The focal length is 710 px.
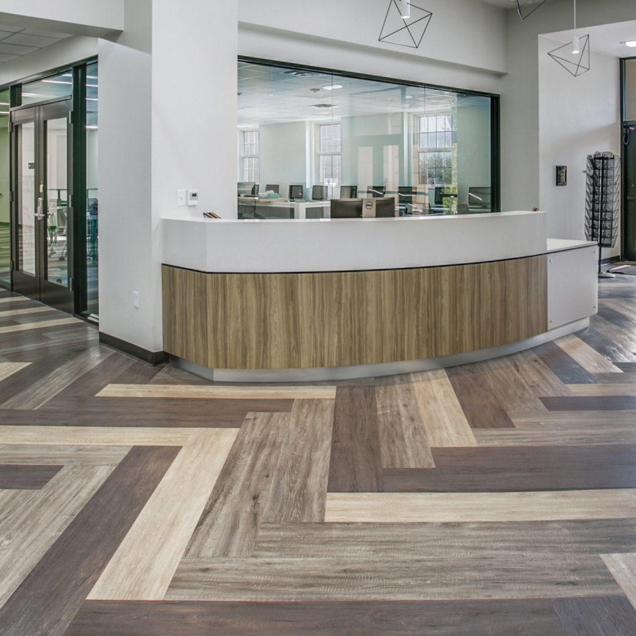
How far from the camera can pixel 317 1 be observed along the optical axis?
6871mm

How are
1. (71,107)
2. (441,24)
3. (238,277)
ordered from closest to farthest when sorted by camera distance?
1. (238,277)
2. (71,107)
3. (441,24)

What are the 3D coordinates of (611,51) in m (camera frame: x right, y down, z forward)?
(4.39, -3.99, 10.65)

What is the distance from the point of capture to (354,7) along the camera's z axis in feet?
23.8

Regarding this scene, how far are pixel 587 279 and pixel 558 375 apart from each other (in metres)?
1.83

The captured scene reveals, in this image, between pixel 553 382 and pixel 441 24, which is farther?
pixel 441 24

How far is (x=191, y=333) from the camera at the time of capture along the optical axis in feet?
16.3

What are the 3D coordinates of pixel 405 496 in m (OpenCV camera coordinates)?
(0.37, 0.75, 3.00)

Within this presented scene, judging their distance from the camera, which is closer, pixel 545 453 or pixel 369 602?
pixel 369 602

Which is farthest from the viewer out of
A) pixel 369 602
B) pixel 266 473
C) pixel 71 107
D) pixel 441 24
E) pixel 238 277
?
pixel 441 24

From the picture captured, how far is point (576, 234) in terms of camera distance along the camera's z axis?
1069cm

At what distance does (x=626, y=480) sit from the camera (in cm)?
313

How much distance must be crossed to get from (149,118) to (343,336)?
82.0 inches

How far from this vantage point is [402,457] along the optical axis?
136 inches

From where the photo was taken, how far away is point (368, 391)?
462 centimetres

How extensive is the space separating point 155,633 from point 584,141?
10.1 m

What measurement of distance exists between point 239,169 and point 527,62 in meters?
4.83

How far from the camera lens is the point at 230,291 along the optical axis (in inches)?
186

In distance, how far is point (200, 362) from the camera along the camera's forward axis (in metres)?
4.89

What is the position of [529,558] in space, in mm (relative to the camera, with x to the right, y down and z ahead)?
(731, 830, 2459)

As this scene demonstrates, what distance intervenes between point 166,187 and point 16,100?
14.1 feet

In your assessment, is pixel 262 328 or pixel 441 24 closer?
pixel 262 328

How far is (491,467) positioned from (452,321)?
195cm
